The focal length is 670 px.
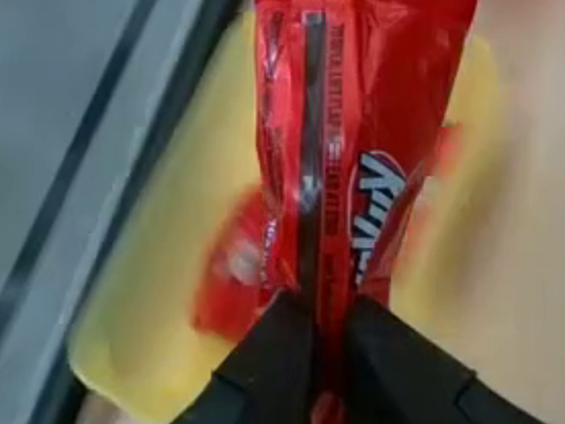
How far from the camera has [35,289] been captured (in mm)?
1619

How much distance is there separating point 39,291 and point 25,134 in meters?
0.513

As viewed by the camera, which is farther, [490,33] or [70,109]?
[70,109]

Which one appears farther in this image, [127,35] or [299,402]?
[127,35]

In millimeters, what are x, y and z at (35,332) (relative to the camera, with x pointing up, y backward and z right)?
(-288, -1566, -589)

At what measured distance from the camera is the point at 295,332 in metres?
0.088

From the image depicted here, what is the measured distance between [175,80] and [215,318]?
0.152m

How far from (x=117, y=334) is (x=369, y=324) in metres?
0.228

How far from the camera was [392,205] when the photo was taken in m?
0.100

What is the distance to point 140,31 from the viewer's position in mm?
1810

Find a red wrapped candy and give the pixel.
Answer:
(359,119)

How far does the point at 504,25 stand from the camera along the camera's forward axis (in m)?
0.326

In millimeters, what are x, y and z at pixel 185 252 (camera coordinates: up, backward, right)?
(-20, -324, -48)

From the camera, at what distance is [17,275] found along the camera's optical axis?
5.473 feet

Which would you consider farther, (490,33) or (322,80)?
(490,33)

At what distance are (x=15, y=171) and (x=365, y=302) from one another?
1894mm

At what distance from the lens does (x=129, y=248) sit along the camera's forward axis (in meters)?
0.298

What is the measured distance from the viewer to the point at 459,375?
77 mm
